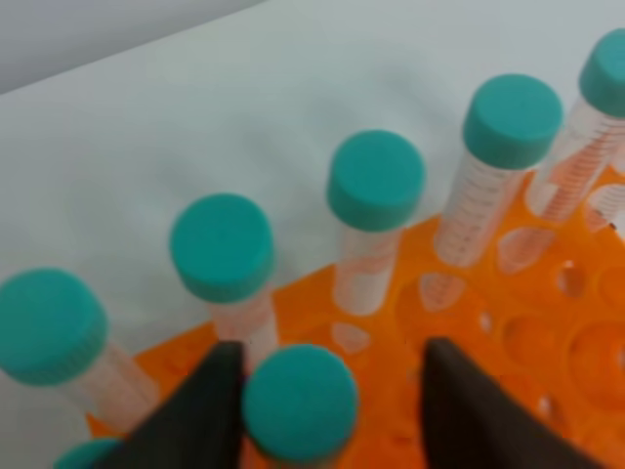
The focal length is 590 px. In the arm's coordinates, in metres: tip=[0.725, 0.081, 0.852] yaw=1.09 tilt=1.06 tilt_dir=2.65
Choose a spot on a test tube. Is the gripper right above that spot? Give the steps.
Test tube: pixel (513, 119)
Where the gripper would land: below the picture
Error right in the picture ≈ 0.052 m
Error up in the picture ≈ 0.074 m
Picture right, in the arm's axes = (cos(yaw), sin(yaw)) = (cos(1.09), sin(1.09)) = (0.462, 0.887)
Picture up, in the arm's axes = (-sin(yaw), cos(yaw)) = (-0.887, 0.462)
Move = error right × picture right + error up × picture up = 0.052 × (0.462, 0.887) + 0.074 × (-0.887, 0.462) = (-0.042, 0.080) m
Goal = tip + move = (0.725, 0.081) + (-0.042, 0.080) = (0.683, 0.161) m
Length of the move = √((-0.042)² + 0.080²) = 0.090 m
Lined up (within 0.02 m)? 0.090 ≥ 0.02, so no
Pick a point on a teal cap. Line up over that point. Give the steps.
Teal cap: pixel (392, 168)
Where the gripper would land: below the picture
Error right in the picture ≈ 0.018 m
Error up in the picture ≈ 0.065 m
Picture right, in the arm's axes = (cos(yaw), sin(yaw)) = (cos(1.09), sin(1.09)) = (0.462, 0.887)
Picture up, in the arm's axes = (-sin(yaw), cos(yaw)) = (-0.887, 0.462)
Move = error right × picture right + error up × picture up = 0.018 × (0.462, 0.887) + 0.065 × (-0.887, 0.462) = (-0.049, 0.046) m
Goal = tip + move = (0.725, 0.081) + (-0.049, 0.046) = (0.676, 0.127) m
Length of the move = √((-0.049)² + 0.046²) = 0.067 m
Lined up before the move (within 0.02 m)? 0.067 ≥ 0.02, so no
